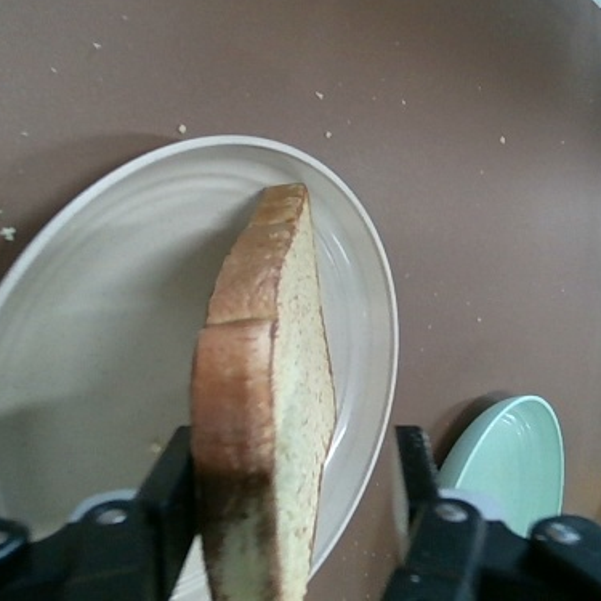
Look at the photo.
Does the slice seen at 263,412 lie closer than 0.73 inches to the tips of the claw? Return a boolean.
False
